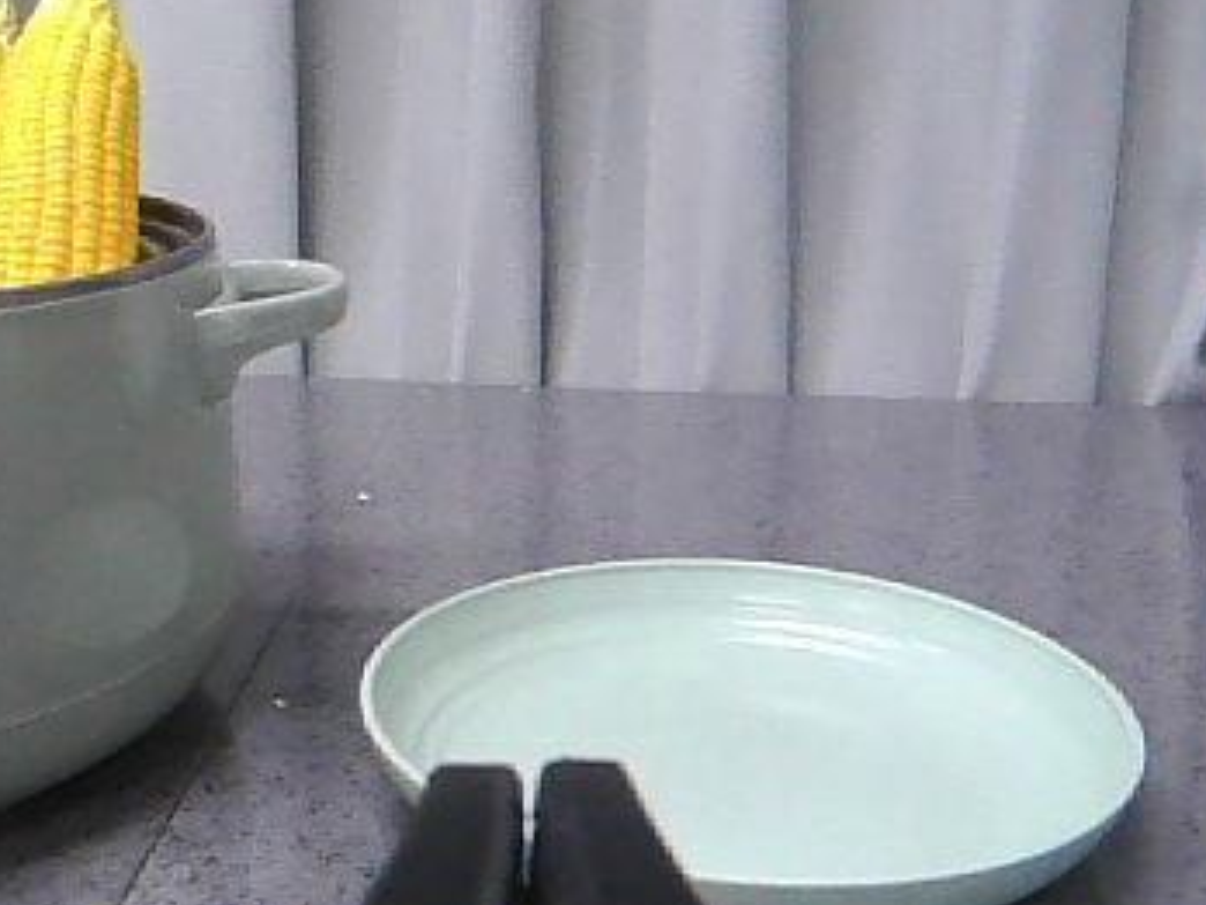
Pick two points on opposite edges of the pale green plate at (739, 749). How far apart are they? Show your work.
Physical size ≈ 18.6 cm
Endpoints: (369, 726), (1137, 774)
Size in the image = sqrt((1137 - 369)^2 + (774 - 726)^2) = 769 px
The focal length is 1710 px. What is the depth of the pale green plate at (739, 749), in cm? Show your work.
Distance = focal length * physical size / size in the image = 1710 * 18.6 / 769 = 41.4 cm
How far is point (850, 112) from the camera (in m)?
0.85
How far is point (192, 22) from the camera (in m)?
0.84
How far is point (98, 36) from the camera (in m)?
0.50
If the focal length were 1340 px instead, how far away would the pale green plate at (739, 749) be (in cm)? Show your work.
Distance = focal length * physical size / size in the image = 1340 * 18.6 / 769 = 32.4 cm
